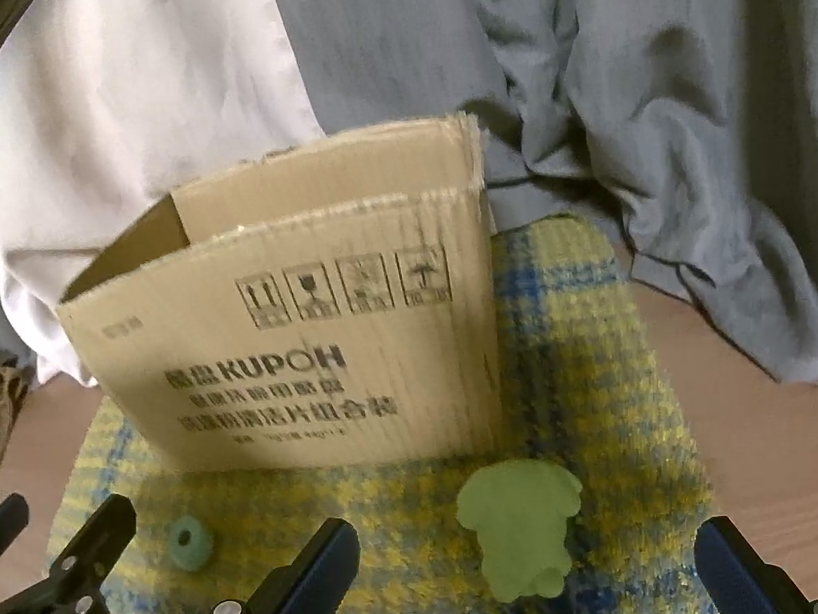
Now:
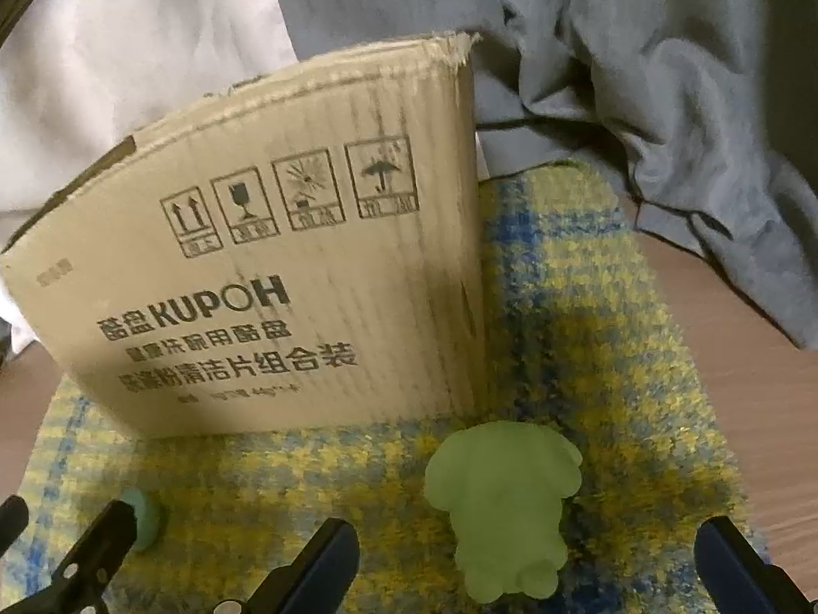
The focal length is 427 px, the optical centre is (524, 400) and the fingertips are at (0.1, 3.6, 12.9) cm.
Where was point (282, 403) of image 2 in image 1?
[330, 445]
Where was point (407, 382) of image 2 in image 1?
[438, 428]
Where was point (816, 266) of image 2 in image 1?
[791, 308]
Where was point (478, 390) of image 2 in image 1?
[496, 433]
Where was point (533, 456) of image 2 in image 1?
[543, 486]
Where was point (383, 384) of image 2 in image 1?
[418, 430]
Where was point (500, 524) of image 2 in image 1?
[518, 538]
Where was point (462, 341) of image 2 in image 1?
[484, 395]
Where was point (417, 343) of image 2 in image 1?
[448, 398]
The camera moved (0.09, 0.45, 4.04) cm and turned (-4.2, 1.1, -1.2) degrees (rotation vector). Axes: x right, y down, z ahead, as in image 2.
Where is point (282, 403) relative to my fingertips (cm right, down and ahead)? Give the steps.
Same point in image 1: (330, 445)
Lens distortion: too large to triangulate
Depth by eye: about 16.9 cm
Right of the camera: about -10.8 cm
Down from the camera: about 0.1 cm
From the fingertips = (right, down, depth) - fingertips = (-10.8, 0.1, 16.9) - (0.1, 3.6, 12.9) = (-10.9, -3.5, 4.0) cm
Between the fingers? no
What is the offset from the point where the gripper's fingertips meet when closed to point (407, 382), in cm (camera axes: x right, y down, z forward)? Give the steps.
Same point in image 1: (438, 428)
Lens distortion: too large to triangulate
Depth by eye: about 16.8 cm
Right of the camera = (x - centre x) * depth / focal length = (407 - 524) * 16.8 / 427 = -4.6 cm
Down from the camera = (y - centre y) * depth / focal length = (382 - 400) * 16.8 / 427 = -0.7 cm
From the fingertips = (right, down, depth) - fingertips = (-4.6, -0.7, 16.8) - (0.1, 3.6, 12.9) = (-4.7, -4.3, 3.9) cm
Between the fingers? no
